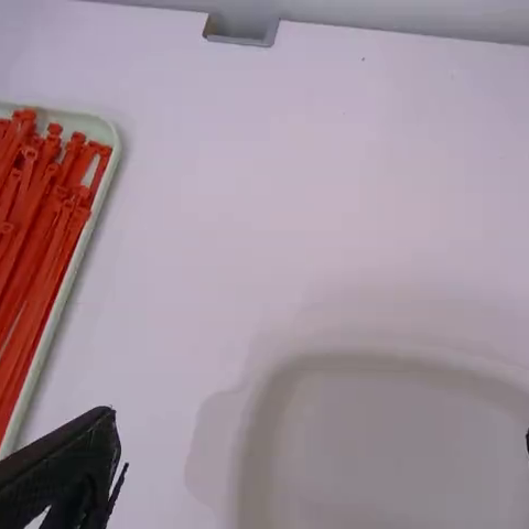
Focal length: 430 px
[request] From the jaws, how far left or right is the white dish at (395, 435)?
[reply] right: 4.3 centimetres
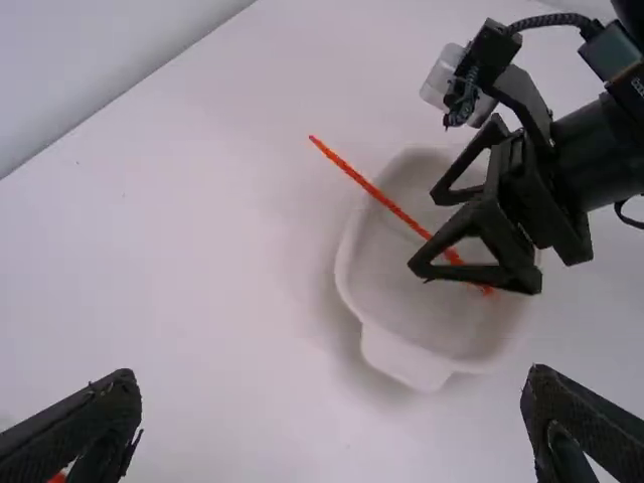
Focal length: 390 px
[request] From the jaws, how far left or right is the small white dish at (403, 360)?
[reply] right: 4.6 centimetres
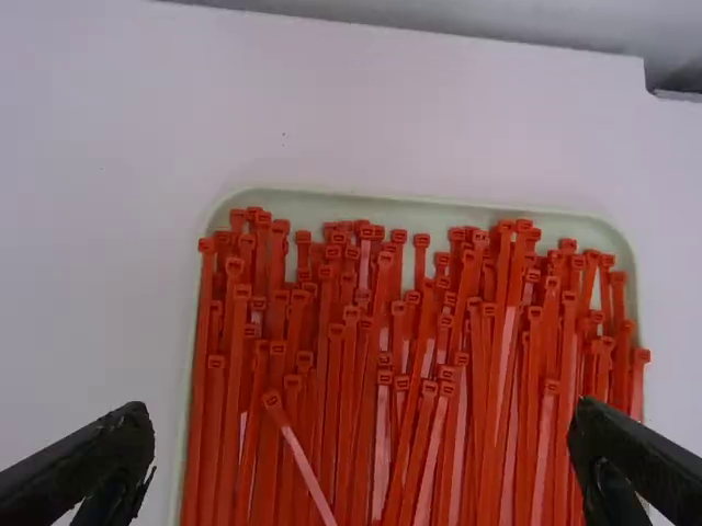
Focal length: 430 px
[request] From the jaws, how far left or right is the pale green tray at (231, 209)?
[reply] left: 7.5 centimetres
